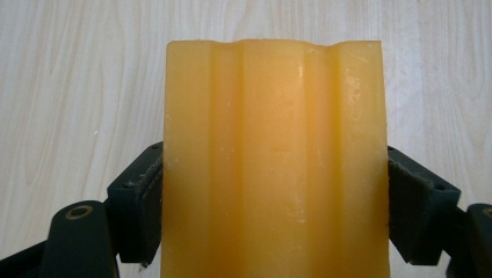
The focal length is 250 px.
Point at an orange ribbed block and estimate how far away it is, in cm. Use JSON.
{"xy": [273, 161], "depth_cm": 7.2}
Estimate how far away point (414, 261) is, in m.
0.070
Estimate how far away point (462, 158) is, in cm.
18.4
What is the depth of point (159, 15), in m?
0.230
